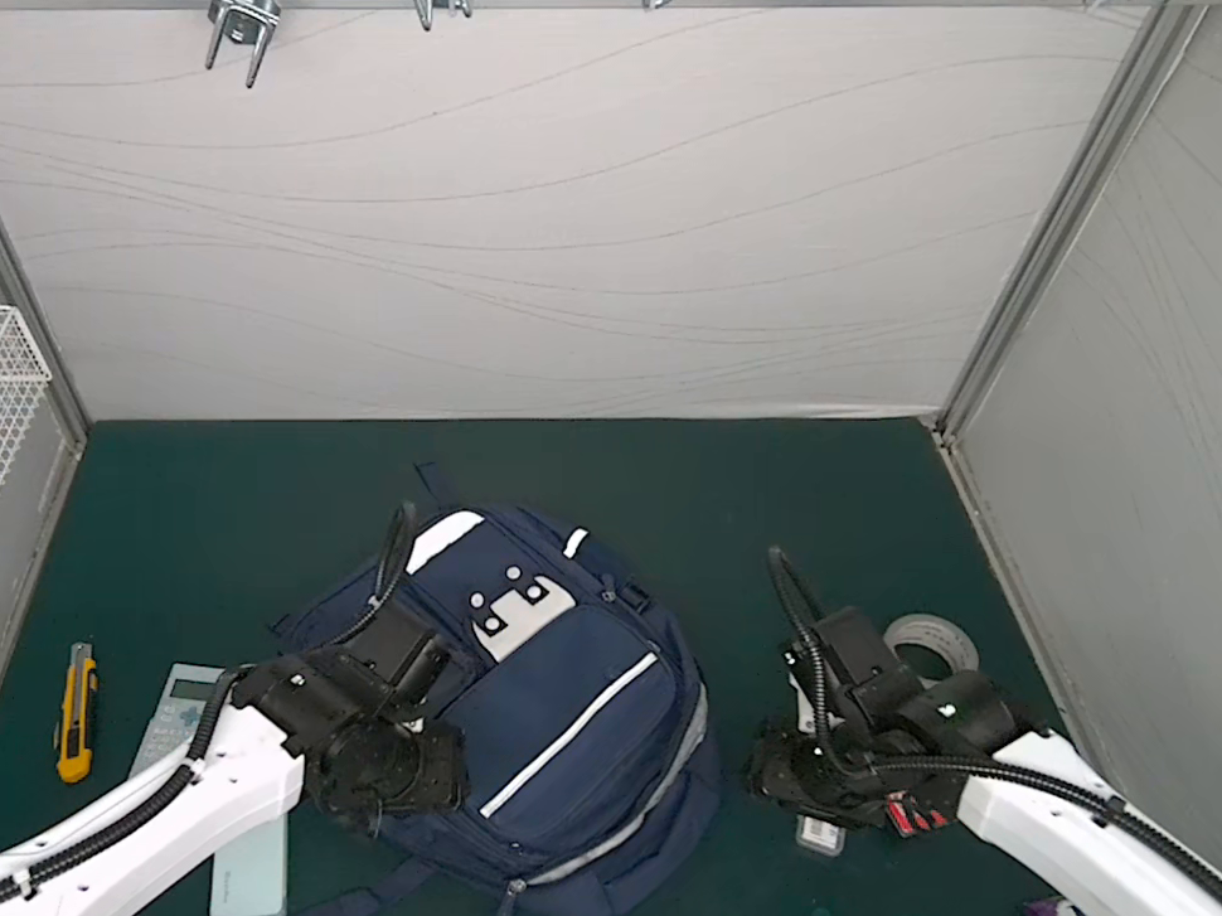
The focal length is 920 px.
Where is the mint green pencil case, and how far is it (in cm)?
(251, 875), 83.9 cm
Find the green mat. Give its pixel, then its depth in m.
(131, 495), 1.202 m
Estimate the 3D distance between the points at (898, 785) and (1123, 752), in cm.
58.4
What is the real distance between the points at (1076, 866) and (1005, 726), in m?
0.084
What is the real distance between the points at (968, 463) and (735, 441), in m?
0.338
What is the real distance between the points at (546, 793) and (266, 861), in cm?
26.5
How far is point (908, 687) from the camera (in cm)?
62.6
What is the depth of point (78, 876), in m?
0.449
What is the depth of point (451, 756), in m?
0.714
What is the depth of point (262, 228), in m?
1.052
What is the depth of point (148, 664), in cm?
99.4
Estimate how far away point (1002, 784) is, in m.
0.519
